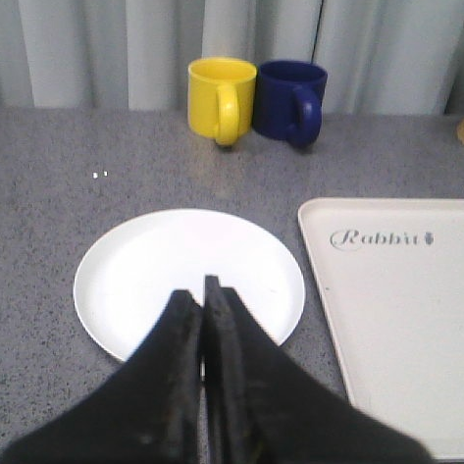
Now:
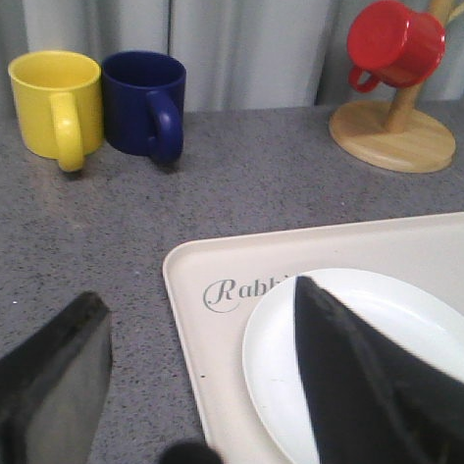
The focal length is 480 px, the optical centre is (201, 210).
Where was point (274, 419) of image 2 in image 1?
[386, 321]
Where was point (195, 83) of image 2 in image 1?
[332, 88]
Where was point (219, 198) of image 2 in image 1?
[347, 175]
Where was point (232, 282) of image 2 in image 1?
[355, 231]
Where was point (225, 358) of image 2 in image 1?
[346, 280]
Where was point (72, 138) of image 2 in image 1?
[231, 117]
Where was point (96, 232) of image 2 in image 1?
[243, 188]
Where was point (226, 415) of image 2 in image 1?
[345, 314]
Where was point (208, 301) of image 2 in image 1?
[334, 242]
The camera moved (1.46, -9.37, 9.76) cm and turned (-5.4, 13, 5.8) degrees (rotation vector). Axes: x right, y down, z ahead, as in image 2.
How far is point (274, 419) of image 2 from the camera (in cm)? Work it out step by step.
Same point in image 1: (386, 321)
Lens distortion: small
With the camera's turn undone = (386, 321) rotated by (5.4, -13, -5.8) degrees = (275, 257)
Disparity in y = 257 − 419 = -162 px
Pixels from centre = 257 − 210 = 47 px
Depth = (focal length × move down − pixels from centre × move ahead) / disparity = (480 × (-9.37) − 47 × 9.76) / (-162) = (-4497.6 − 458.72) / (-162) = -4956.32 / (-162) = 30.6 cm
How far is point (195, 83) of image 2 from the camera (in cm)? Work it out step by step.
Same point in image 1: (332, 88)
Lens distortion: small
With the camera's turn undone = (332, 88) rotated by (5.4, -13, -5.8) degrees = (207, 36)
Disparity in y = 36 − 83 = -47 px
Pixels from centre = 36 − 210 = -174 px
Depth = (focal length × move down − pixels from centre × move ahead) / disparity = (480 × (-9.37) − (-174) × 9.76) / (-47) = (-4497.6 − (-1698.24)) / (-47) = -2799.36 / (-47) = 59.6 cm
